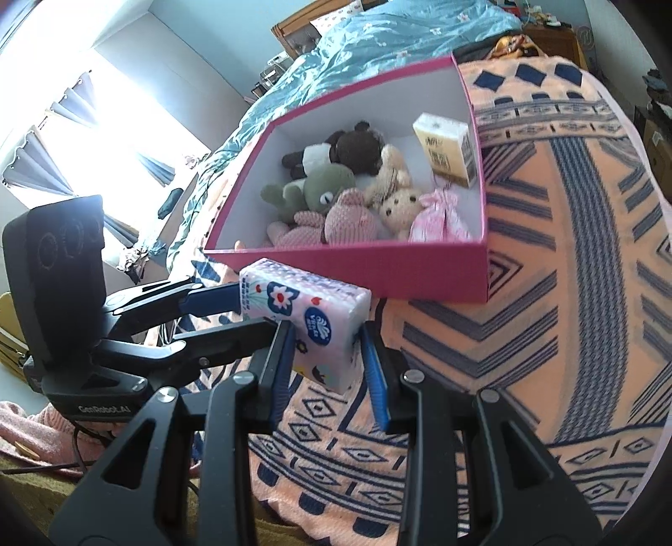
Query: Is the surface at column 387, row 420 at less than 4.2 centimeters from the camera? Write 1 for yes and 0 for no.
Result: 0
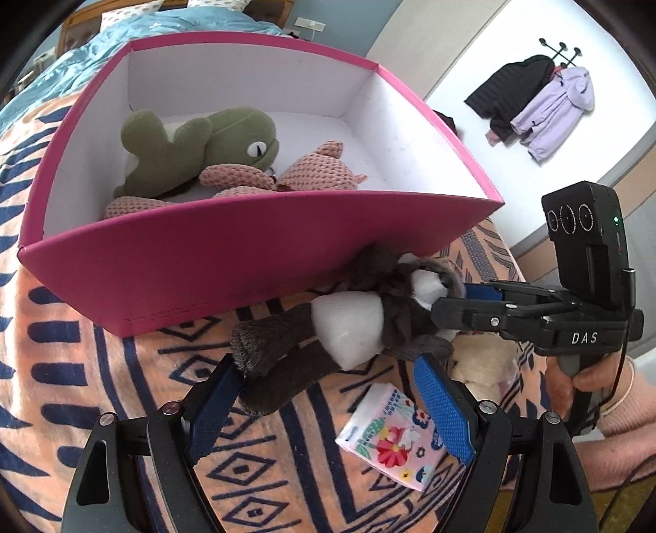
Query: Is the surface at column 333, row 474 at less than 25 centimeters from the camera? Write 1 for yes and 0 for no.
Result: 1
